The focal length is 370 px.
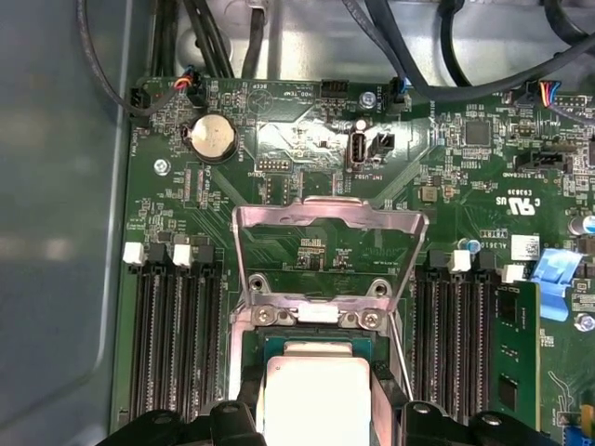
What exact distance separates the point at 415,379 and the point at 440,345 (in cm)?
1.9

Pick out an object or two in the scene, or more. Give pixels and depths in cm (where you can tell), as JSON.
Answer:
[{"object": "raised cpu cover", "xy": [331, 212]}, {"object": "coin battery", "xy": [212, 137], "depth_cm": 16.6}]

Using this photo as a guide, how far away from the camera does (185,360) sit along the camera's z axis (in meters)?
0.16

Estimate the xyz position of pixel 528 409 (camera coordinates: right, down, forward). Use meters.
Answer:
(0.086, 0.067, 0.134)

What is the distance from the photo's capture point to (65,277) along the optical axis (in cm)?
13.3

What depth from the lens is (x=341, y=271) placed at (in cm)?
16.7

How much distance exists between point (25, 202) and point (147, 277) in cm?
6.1

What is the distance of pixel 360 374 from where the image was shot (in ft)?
0.48

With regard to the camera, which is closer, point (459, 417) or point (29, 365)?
point (29, 365)

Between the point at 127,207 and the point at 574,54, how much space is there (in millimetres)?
209

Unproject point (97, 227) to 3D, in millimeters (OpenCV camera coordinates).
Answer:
(-83, 0, 153)

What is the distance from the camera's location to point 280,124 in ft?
0.56

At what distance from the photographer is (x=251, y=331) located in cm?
16.2

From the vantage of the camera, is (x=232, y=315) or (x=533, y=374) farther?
(x=232, y=315)

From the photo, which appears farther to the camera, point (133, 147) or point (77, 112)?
point (133, 147)

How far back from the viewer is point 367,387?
0.15m

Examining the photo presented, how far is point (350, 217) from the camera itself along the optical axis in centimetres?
16.7

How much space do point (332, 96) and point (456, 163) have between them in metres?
0.07
